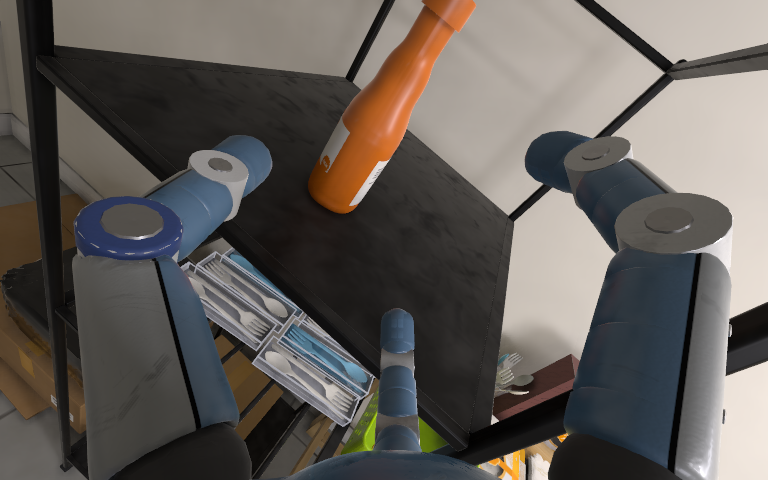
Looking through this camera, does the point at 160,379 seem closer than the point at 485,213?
Yes

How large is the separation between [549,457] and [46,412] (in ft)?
4.529

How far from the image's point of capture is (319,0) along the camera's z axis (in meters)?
0.662

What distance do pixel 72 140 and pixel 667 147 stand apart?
1.855 m

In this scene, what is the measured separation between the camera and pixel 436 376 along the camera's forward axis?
0.713ft

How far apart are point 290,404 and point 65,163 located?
1.364 m

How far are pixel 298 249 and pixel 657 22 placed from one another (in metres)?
0.646

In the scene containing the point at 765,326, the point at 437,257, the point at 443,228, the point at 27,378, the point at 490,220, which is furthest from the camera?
the point at 27,378

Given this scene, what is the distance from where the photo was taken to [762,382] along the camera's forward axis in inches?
24.14

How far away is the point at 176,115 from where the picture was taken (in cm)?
24.9

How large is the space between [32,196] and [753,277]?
2177mm

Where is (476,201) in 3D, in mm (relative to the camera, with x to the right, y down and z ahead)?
(155, -65, 524)

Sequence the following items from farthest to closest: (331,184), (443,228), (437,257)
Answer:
1. (443,228)
2. (437,257)
3. (331,184)

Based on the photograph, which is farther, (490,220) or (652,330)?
(490,220)

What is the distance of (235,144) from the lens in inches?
4.10

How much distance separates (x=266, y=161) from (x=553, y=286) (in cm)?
73.8

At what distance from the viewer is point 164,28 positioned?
84.6cm

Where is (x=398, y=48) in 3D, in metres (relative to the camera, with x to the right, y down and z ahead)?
(0.010, -0.138, 0.224)

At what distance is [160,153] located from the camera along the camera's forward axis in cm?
21.4

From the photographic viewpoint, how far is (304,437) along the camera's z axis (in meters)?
1.201

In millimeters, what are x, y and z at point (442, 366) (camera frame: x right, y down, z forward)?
(43, 92, 227)

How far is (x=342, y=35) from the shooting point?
672 mm

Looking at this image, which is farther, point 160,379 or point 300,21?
point 300,21
